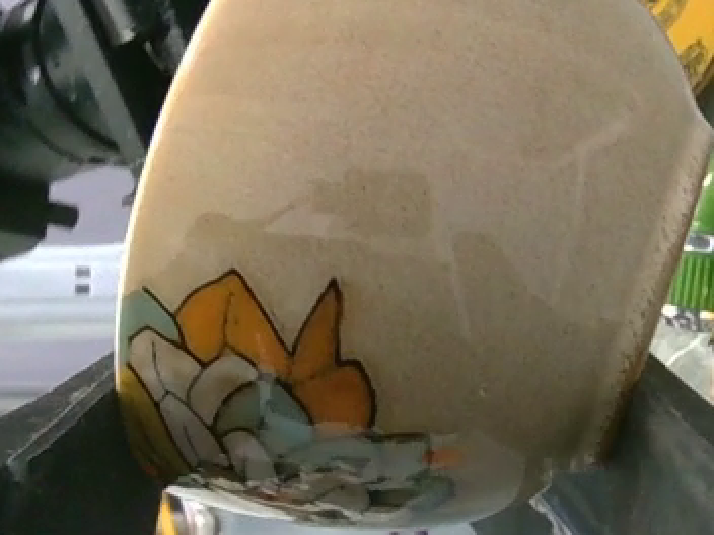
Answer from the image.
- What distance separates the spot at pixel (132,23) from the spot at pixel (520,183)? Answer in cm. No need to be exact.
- Approx. 13 centimetres
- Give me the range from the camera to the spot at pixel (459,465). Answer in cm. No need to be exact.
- Approx. 11 centimetres
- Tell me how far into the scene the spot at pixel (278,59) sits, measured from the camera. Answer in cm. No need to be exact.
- Approx. 10 centimetres
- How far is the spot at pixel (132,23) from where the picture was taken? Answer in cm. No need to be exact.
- Approx. 20 centimetres
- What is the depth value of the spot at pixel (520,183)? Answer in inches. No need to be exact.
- Approx. 4 inches
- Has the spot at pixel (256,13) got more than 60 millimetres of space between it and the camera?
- Yep
